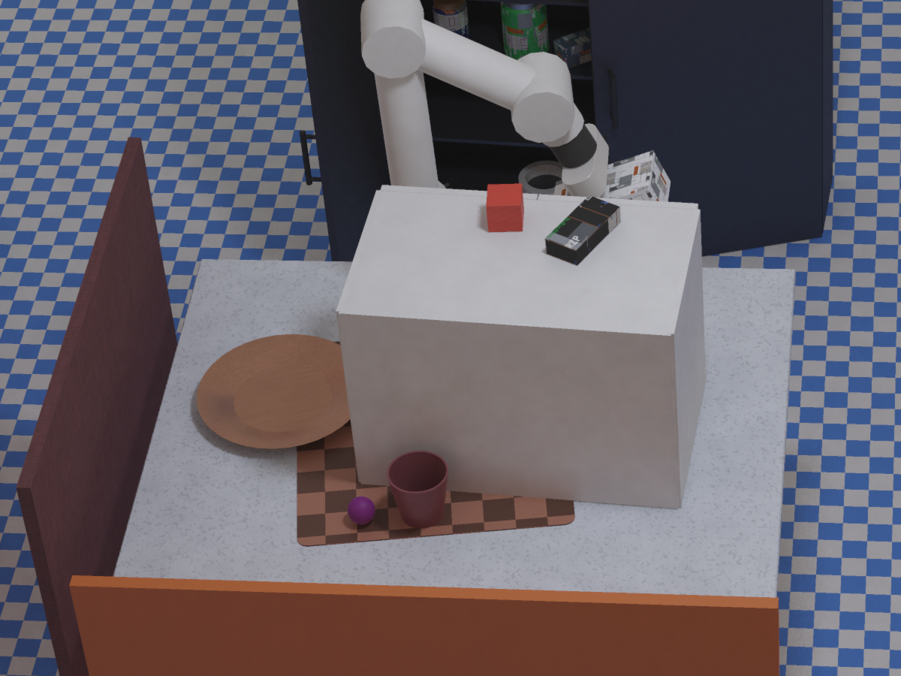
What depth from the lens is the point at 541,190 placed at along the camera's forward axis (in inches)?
236.12

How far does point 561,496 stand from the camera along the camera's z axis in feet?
14.81

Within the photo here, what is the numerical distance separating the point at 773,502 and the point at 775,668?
336 millimetres

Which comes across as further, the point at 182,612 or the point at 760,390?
the point at 760,390

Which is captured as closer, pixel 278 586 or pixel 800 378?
pixel 278 586

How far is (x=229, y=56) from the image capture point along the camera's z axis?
646.1 centimetres

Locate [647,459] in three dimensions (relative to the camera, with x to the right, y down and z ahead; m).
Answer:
(0.277, 0.170, 4.434)

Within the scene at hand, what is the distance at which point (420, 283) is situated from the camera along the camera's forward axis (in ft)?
14.43

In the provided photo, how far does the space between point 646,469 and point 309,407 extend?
1.826ft

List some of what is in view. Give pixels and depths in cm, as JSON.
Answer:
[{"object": "cube", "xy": [504, 207], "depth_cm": 444.0}, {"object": "box", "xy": [583, 230], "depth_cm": 441.3}]

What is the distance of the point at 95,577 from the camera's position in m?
4.29

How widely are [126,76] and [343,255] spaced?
1.00 metres

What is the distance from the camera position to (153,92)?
6387 mm

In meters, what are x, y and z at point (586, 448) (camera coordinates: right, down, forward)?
(0.191, 0.156, 4.444)

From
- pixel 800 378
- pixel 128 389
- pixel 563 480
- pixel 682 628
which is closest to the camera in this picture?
pixel 682 628

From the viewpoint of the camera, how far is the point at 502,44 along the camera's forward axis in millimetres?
5848

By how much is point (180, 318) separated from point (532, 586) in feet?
5.32

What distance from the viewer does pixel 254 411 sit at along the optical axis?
4.71 meters
